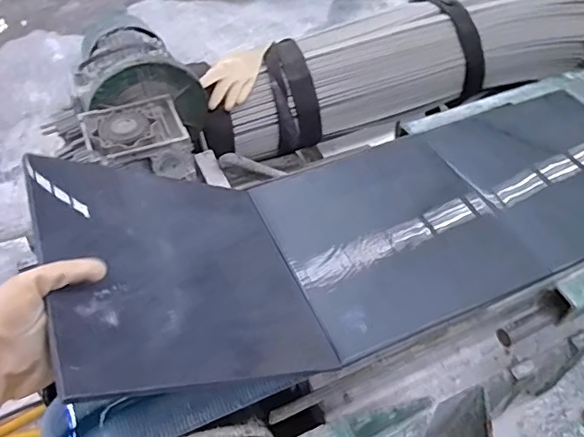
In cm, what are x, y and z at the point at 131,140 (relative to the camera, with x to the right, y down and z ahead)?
(-23.3, -11.3, 74.3)

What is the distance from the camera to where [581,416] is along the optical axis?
35.43 inches

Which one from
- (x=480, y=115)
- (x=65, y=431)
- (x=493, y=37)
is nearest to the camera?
(x=65, y=431)

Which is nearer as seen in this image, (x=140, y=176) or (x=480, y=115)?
(x=140, y=176)

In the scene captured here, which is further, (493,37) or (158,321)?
(493,37)

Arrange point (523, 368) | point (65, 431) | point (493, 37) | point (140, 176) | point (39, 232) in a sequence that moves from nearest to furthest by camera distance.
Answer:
point (39, 232) < point (65, 431) < point (140, 176) < point (523, 368) < point (493, 37)

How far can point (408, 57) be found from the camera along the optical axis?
108.7 cm

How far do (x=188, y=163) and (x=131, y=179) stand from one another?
0.16 metres

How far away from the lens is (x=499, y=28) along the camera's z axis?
3.573 feet

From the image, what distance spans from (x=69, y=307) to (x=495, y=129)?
713 mm

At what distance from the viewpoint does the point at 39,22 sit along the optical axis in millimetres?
2345

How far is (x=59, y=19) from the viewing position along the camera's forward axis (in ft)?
7.73

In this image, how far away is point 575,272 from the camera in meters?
0.66

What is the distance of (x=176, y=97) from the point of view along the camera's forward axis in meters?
0.85

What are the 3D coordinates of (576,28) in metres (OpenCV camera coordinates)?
(0.604, -0.403, 1.087)

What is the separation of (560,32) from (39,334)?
3.741 ft

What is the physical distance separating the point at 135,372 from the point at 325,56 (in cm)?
83.3

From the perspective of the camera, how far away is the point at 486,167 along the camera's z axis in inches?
32.72

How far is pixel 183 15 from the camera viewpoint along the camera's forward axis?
2410 mm

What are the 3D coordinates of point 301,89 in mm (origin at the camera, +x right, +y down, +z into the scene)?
(18, -265, 1052)

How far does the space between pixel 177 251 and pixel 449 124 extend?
1.717 ft

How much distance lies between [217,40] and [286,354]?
202.8 cm
